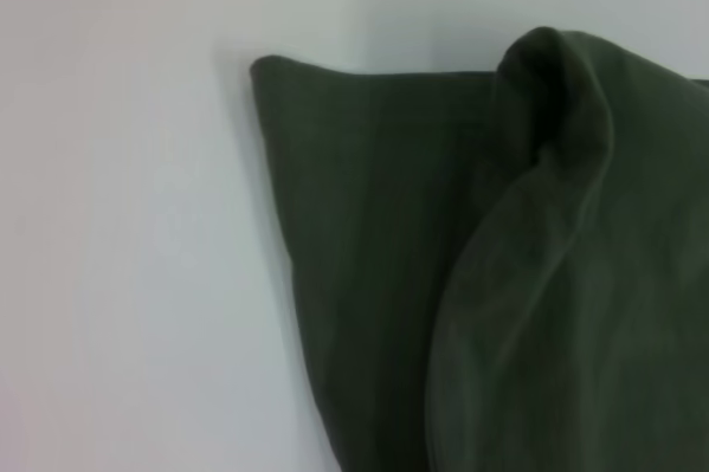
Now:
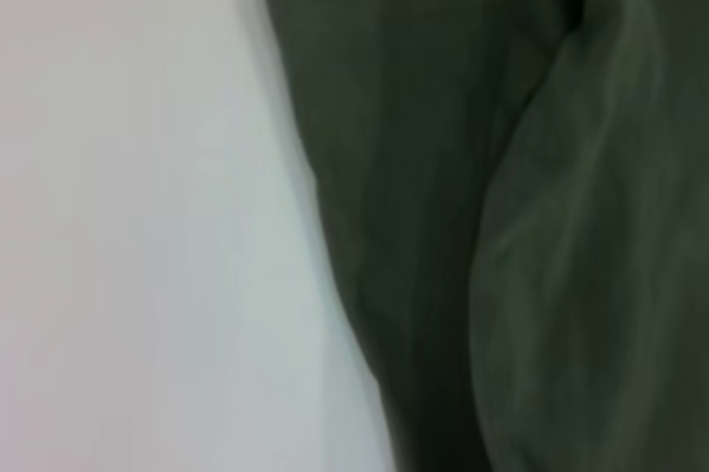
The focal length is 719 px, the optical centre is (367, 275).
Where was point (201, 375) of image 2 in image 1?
[168, 451]
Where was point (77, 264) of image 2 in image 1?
[52, 330]
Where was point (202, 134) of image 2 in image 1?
[188, 213]
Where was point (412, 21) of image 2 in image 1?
[386, 130]
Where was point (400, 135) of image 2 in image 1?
[372, 229]
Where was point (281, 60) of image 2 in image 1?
[266, 152]
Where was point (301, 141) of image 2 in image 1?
[280, 227]
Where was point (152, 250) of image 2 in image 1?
[129, 321]
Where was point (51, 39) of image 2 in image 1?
[49, 111]
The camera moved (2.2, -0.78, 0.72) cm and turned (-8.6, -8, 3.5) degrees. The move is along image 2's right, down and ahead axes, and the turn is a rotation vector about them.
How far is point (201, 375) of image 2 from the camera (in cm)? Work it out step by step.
In image 1: (168, 451)
Lens distortion: small
With the camera's turn undone = (168, 451) rotated by (8.6, 8, -3.5) degrees = (284, 345)
Shift in x = 284 − 201 = 83 px
Pixels from centre = 284 − 367 = -83 px
Depth = (focal length × move right − pixels from centre × move ahead) ÷ shift = (719 × 2.2 − (-83) × 0.72) ÷ 83 = (1581.8 − (-59.76)) ÷ 83 = 1641.56 ÷ 83 = 19.8 cm
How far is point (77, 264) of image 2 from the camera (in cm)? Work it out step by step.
In image 1: (52, 330)
Lens distortion: small
With the camera's turn undone = (52, 330) rotated by (8.6, 8, -3.5) degrees = (166, 237)
Shift in x = 166 − 77 = 89 px
Pixels from centre = 166 − 367 = -201 px
Depth = (focal length × move right − pixels from centre × move ahead) ÷ shift = (719 × 2.2 − (-201) × 0.72) ÷ 89 = (1581.8 − (-144.72)) ÷ 89 = 1726.52 ÷ 89 = 19.4 cm
